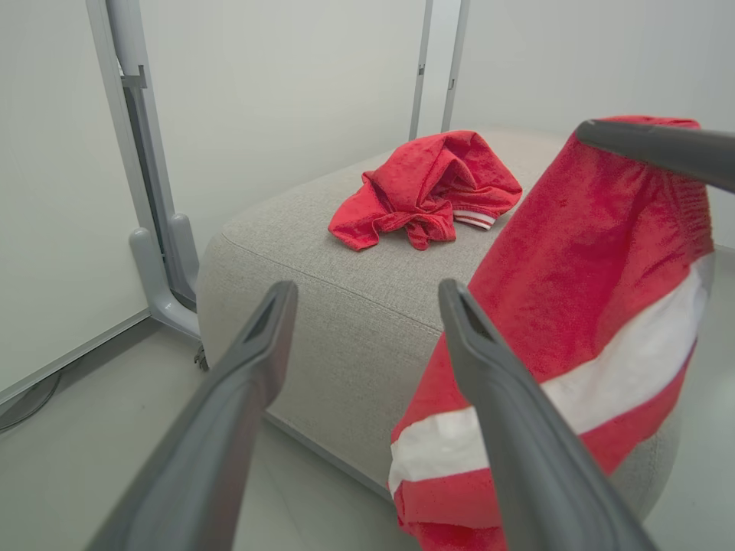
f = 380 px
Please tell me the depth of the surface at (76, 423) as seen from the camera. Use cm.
That's 60.0 cm.
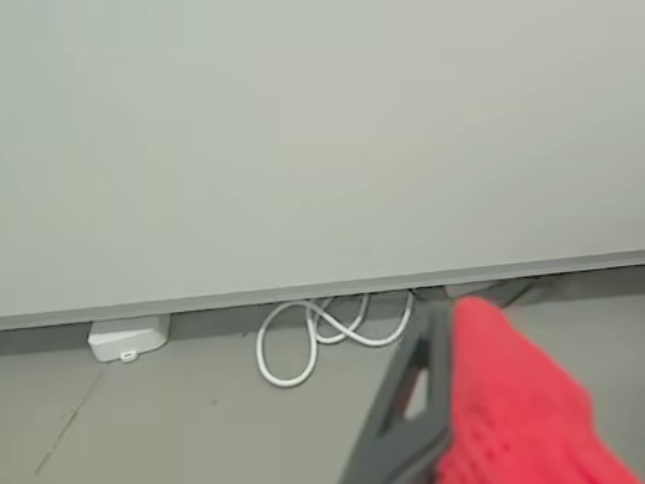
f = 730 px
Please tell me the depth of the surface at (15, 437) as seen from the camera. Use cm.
That's 89.9 cm.
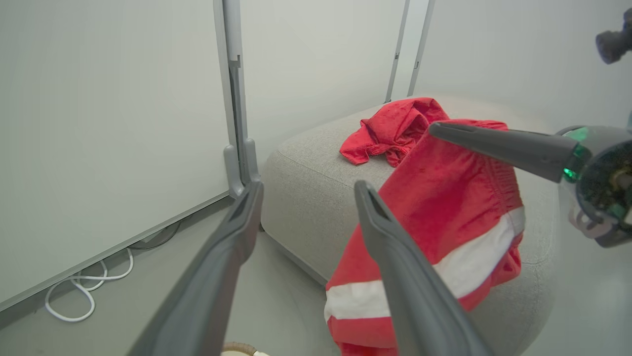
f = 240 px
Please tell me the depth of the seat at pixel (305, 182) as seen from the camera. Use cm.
That's 46.6 cm.
